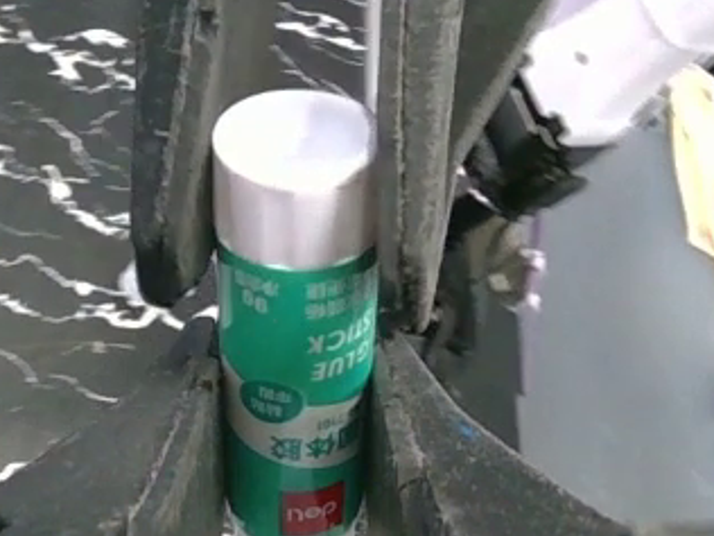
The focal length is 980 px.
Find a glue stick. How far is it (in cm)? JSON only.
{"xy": [297, 132], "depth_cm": 10.8}
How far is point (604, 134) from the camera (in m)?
0.559
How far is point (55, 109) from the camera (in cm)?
54.0
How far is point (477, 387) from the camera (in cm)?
63.0
